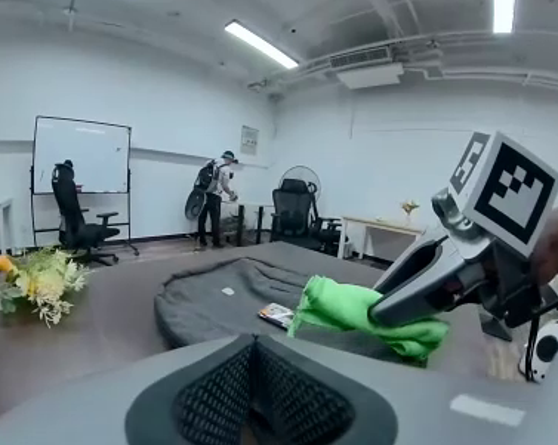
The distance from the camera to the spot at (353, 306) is 0.2 metres.
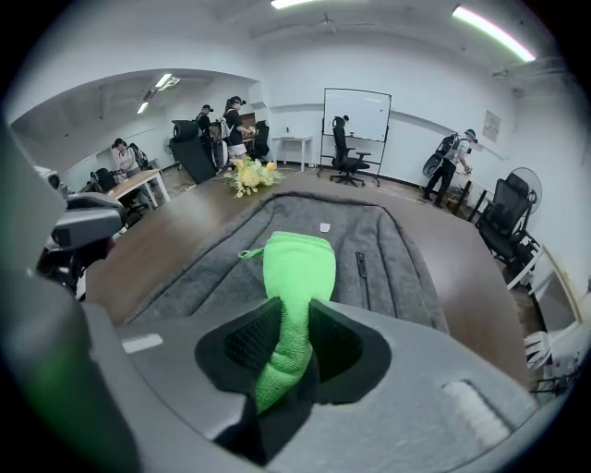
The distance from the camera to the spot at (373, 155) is 2.4 metres.
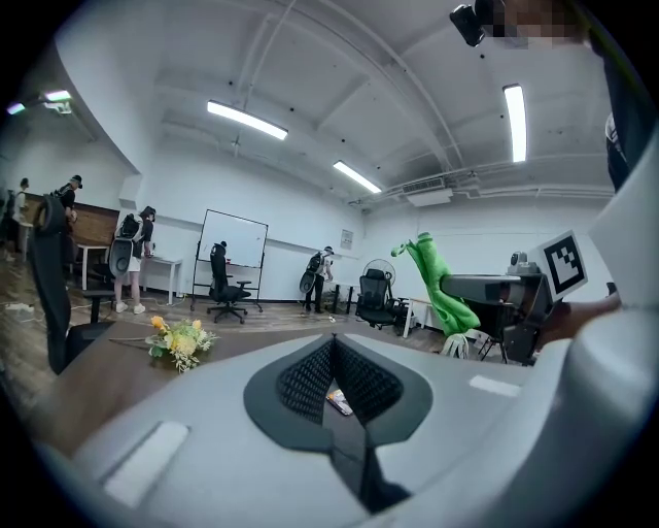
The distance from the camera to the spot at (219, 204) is 2.5 metres.
